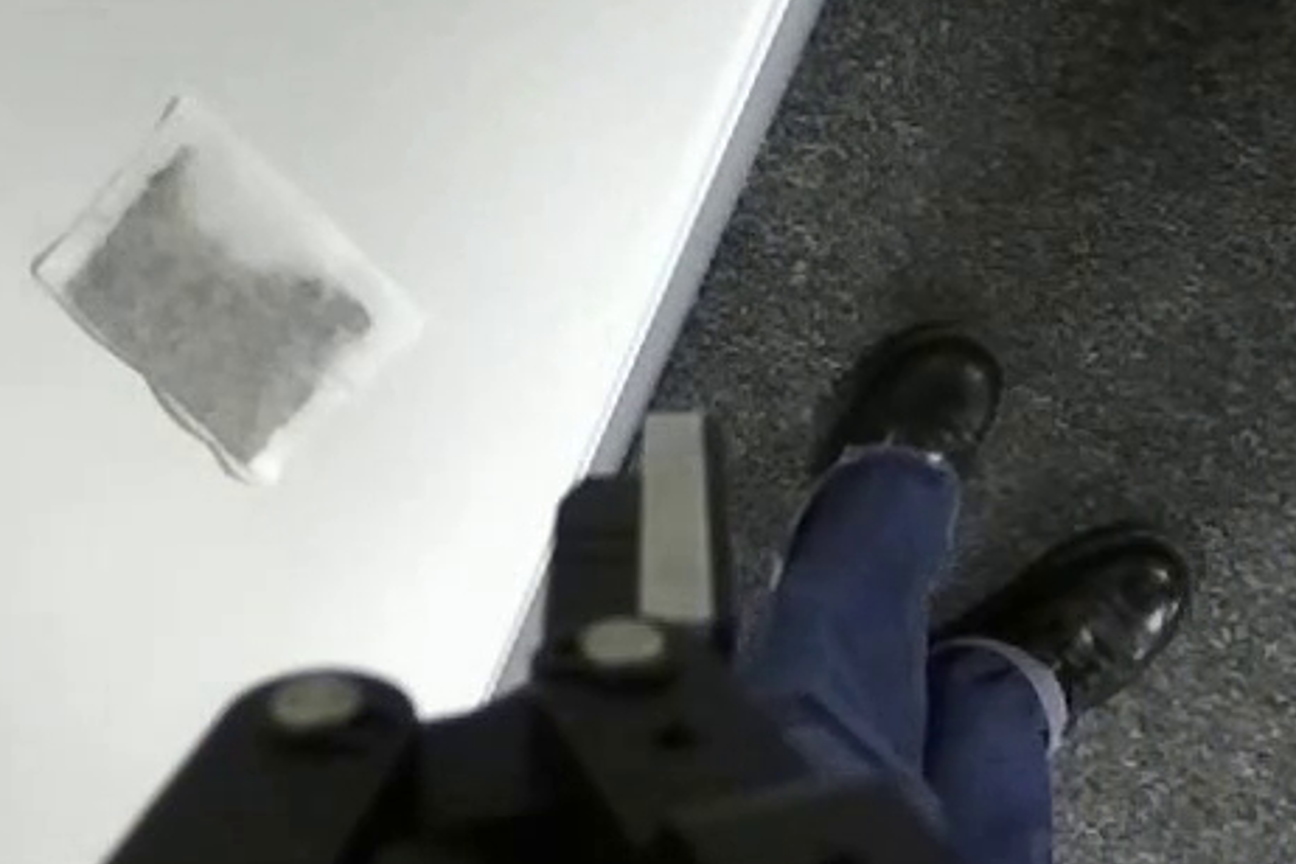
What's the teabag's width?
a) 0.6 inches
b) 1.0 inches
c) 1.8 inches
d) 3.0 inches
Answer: d) 3.0 inches
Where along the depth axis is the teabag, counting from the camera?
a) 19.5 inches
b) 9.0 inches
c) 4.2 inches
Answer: a) 19.5 inches
